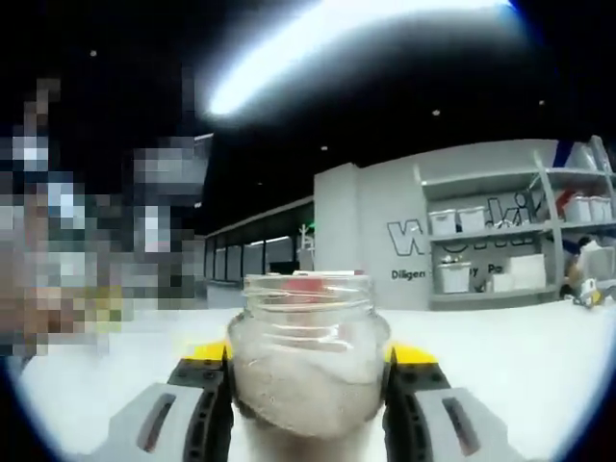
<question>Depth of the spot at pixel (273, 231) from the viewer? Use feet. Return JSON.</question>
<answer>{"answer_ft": 15.3}</answer>
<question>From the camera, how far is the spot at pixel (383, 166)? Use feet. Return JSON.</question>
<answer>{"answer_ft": 8.8}</answer>
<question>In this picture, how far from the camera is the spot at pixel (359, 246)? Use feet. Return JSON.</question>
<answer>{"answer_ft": 8.8}</answer>
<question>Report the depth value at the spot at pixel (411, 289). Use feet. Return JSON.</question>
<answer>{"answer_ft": 7.5}</answer>
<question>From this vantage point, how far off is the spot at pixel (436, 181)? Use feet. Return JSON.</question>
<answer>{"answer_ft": 5.4}</answer>
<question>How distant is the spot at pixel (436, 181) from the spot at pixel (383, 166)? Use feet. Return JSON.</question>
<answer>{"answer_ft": 3.8}</answer>
